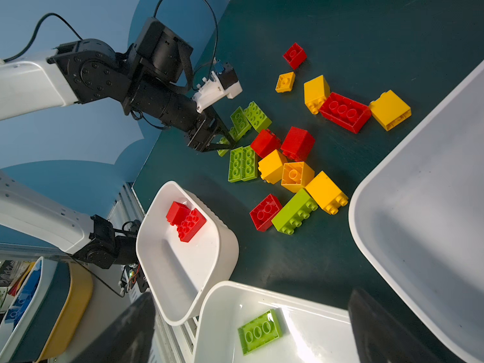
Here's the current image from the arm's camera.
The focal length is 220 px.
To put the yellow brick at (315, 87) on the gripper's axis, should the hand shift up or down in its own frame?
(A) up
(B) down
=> A
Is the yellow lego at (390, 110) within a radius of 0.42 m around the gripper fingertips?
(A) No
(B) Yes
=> B
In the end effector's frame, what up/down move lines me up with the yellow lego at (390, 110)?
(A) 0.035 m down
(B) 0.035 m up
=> B
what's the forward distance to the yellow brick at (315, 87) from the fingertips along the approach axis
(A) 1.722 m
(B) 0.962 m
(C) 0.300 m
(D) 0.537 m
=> C
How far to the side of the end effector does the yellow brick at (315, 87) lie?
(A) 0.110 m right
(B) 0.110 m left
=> A
